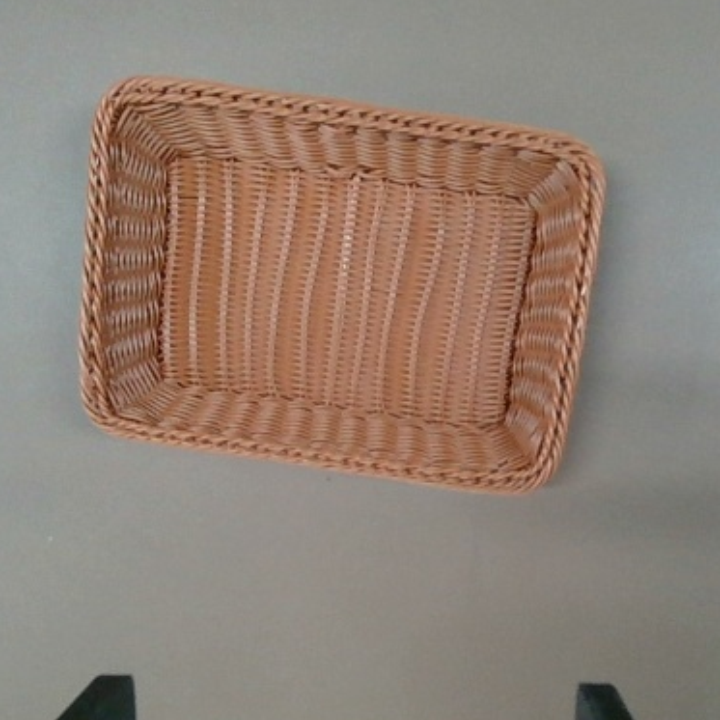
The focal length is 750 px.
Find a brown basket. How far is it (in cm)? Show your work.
Position in the image: (344, 286)
Edges: (88, 249), (584, 321)
Size in pixels = sqrt((584 - 88)**2 + (321 - 249)**2) = 501 px
Real size ~ 34.2 cm
Depth = focal length * real size / size in pixels = 750 * 34.2 / 501 = 51.2 cm
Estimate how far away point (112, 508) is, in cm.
60.0
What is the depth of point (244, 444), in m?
0.53
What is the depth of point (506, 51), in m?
0.54
